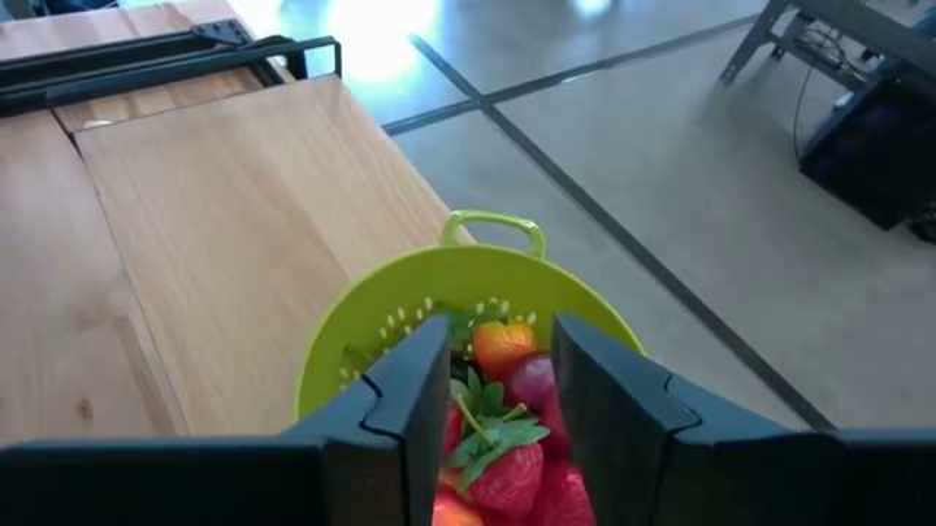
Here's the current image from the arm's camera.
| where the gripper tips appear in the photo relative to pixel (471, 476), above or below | Above |
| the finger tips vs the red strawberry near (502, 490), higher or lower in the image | Higher |
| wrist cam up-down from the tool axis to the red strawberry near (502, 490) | Down: 80 mm |
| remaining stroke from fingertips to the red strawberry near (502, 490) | 34 mm |
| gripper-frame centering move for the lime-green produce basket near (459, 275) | Left: 12 mm, down: 35 mm |
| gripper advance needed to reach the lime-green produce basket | 127 mm |
